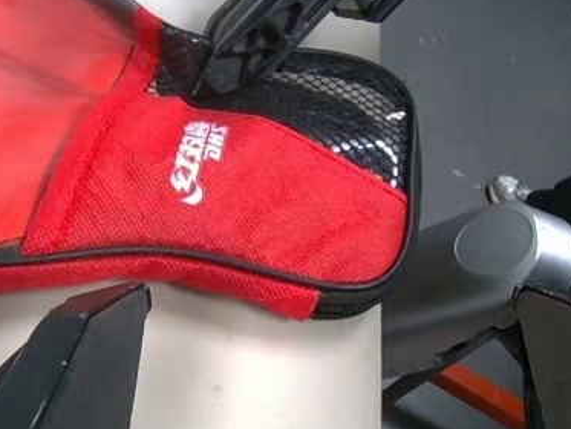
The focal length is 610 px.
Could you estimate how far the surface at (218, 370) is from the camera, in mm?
Approx. 196 mm.
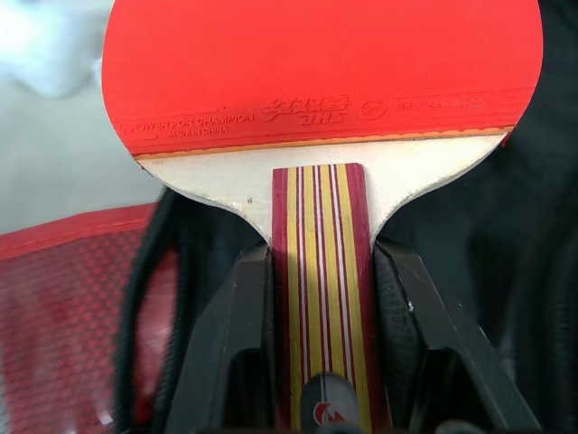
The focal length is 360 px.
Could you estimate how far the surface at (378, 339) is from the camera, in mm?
Approx. 77 mm.
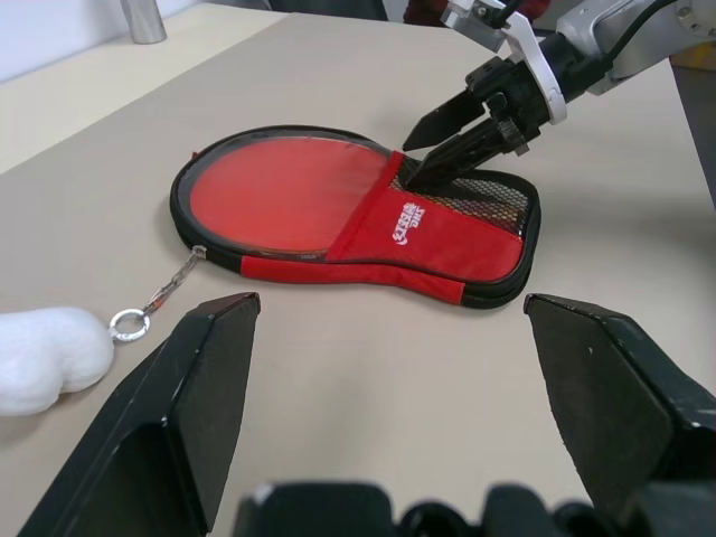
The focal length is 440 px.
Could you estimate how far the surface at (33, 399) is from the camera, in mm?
Approx. 198 mm.
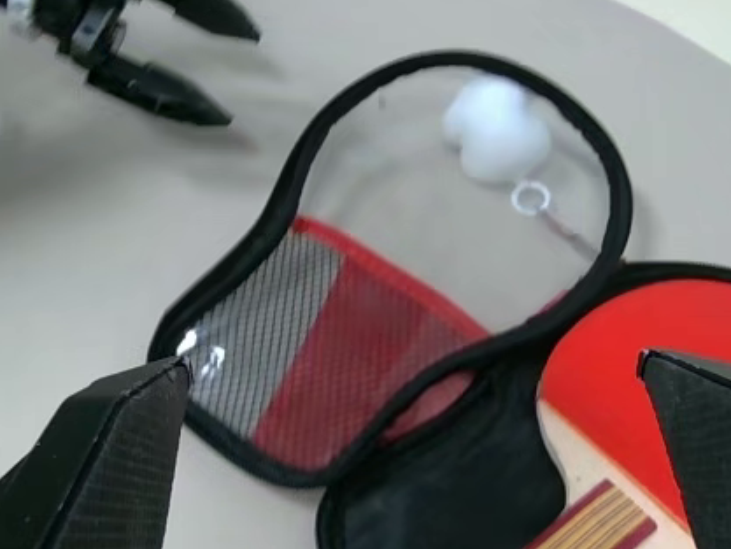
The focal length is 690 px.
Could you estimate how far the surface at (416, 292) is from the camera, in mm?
Approx. 331 mm.
